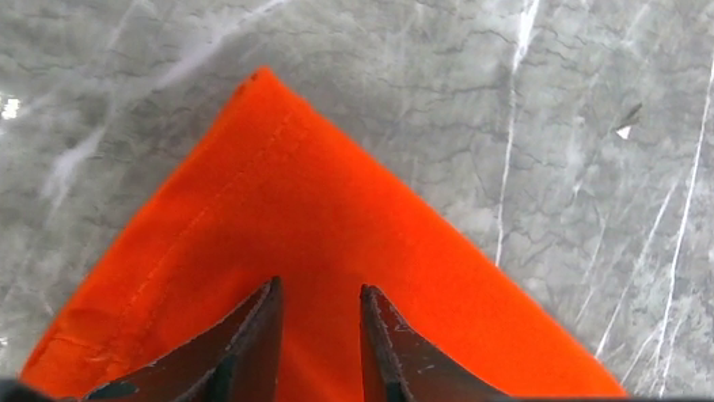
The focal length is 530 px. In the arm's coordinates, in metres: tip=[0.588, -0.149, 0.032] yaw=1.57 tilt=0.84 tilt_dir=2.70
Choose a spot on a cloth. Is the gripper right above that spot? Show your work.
Cloth: at (276, 194)
Where the gripper would land: (311, 289)
Gap right in the image ≈ -0.011 m
Gap up in the image ≈ 0.028 m
Image right, in the arm's axes = (cos(yaw), sin(yaw)) = (cos(1.57), sin(1.57)) = (0.001, 1.000)
Image up, in the arm's axes = (-sin(yaw), cos(yaw)) = (-1.000, 0.001)
Move = gap right · image right + gap up · image up = -0.011 · (0.001, 1.000) + 0.028 · (-1.000, 0.001) = (-0.028, -0.011) m
Goal = tip + move = (0.588, -0.149) + (-0.028, -0.011) = (0.560, -0.160) m
Length of the move = √((-0.028)² + (-0.011)²) = 0.030 m
Lined up (within 0.02 m)? 0.030 ≥ 0.02, so no
